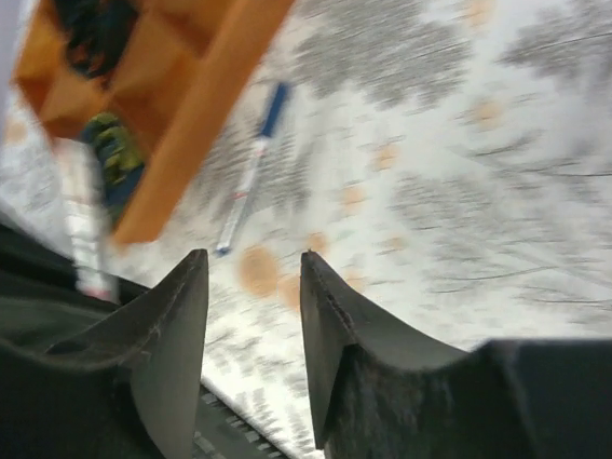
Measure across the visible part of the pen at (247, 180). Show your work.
Real span ≈ 14.4 cm
Endpoints: (220, 256), (284, 82)
Span in pixels = √((284 - 220)² + (256 - 82)²) = 185 px
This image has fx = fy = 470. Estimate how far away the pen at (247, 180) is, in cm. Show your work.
Distance from the camera = focal length · real span / span in pixels = 470 · 14.4 / 185 = 36.6 cm
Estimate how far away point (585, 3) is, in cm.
22.9
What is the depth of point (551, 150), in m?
0.239
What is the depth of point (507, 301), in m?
0.253
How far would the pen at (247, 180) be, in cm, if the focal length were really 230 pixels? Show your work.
Distance from the camera = focal length · real span / span in pixels = 230 · 14.4 / 185 = 17.9 cm
